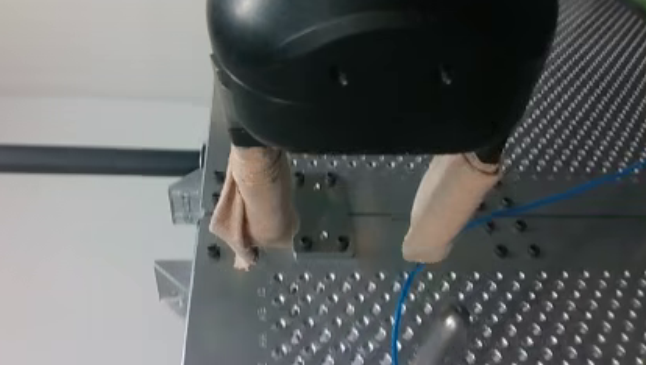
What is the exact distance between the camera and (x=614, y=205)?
0.473 metres

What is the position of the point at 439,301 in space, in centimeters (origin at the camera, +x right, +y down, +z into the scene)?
(8.9, 9.2, 36.0)

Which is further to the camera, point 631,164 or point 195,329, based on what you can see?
point 631,164

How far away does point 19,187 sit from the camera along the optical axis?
44.6cm

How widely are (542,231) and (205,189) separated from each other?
30.7 centimetres

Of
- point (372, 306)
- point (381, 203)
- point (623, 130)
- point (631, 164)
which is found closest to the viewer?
point (372, 306)

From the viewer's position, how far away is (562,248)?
1.376ft

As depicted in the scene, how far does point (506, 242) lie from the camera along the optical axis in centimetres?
41.7

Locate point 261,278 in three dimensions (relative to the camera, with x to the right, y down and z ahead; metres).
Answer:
(-0.047, 0.073, 0.357)

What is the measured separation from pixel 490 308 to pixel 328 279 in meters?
0.127

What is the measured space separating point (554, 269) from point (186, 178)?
0.338 m

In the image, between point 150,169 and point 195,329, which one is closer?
point 195,329

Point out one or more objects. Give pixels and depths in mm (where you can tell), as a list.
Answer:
- blurred post (437, 343): 176 mm
- blue cable (398, 308)

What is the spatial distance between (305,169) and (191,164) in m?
0.124

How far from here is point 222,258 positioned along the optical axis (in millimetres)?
367

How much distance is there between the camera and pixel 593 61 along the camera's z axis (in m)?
0.727

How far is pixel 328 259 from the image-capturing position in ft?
1.240

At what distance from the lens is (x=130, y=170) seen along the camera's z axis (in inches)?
18.97
